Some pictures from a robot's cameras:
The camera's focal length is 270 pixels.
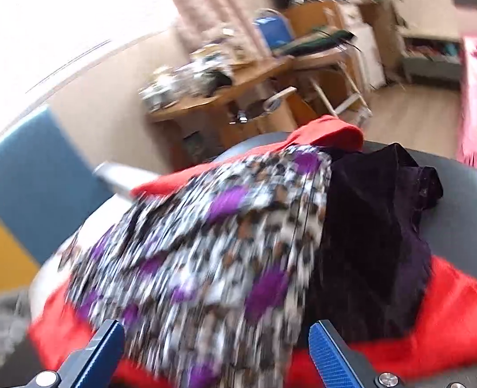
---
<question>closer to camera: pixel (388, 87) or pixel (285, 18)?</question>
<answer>pixel (285, 18)</answer>
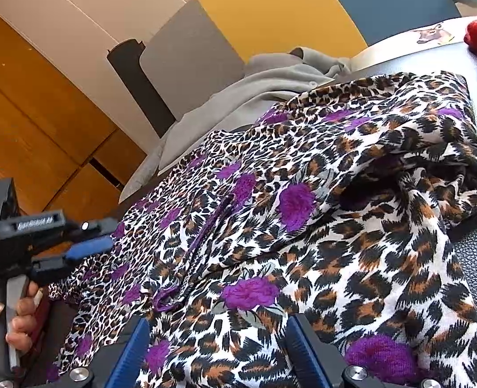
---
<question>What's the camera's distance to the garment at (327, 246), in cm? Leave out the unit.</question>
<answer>13.2</answer>
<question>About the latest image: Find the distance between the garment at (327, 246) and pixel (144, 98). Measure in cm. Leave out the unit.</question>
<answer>115.2</answer>
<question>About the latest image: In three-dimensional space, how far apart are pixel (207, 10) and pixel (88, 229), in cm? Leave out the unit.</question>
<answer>82.5</answer>
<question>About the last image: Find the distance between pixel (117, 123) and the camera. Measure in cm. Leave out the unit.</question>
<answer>143.4</answer>
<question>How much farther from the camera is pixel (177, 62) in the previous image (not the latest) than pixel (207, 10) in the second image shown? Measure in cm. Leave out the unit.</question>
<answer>46.5</answer>
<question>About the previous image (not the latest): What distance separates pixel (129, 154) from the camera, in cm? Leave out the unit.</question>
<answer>115.4</answer>
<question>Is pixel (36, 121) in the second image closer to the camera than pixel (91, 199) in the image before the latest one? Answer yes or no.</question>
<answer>No.</answer>
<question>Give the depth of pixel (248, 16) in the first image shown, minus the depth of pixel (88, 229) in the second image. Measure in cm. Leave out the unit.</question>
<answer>84.9</answer>
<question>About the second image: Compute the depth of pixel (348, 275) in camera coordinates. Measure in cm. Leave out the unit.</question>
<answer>11.2</answer>
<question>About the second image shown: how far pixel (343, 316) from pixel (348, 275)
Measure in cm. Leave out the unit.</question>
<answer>2.0</answer>
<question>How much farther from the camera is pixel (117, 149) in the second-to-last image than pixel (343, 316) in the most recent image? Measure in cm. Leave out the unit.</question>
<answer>101.6</answer>
